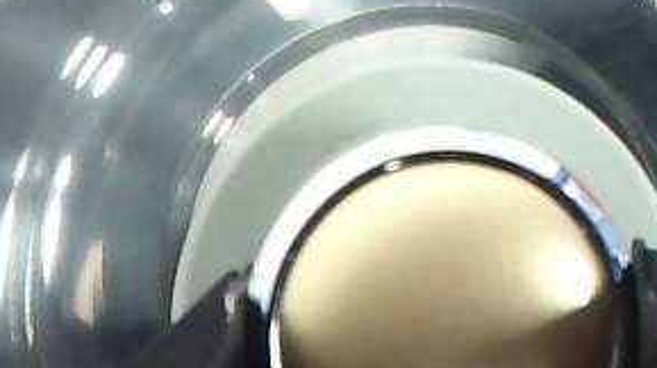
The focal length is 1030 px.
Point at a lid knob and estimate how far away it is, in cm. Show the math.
Pixel: (446, 337)
Endpoints: (258, 355), (624, 316)
Size in pixels = √((624 − 258)² + (355 − 316)²) = 368 px
True size ≈ 4.0 cm
Depth = focal length × true size / size in pixels = 1030 × 4.0 / 368 = 11.2 cm
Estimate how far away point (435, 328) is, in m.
0.11
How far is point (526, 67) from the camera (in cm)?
21.7
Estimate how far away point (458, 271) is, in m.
0.11
